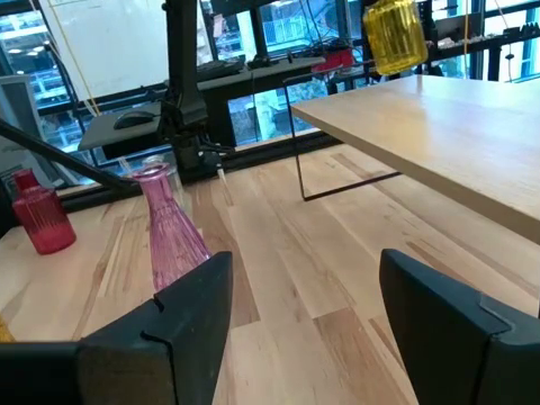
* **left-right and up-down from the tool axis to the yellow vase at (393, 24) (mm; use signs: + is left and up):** (-127, 102)
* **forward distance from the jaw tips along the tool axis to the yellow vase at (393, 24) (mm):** 372
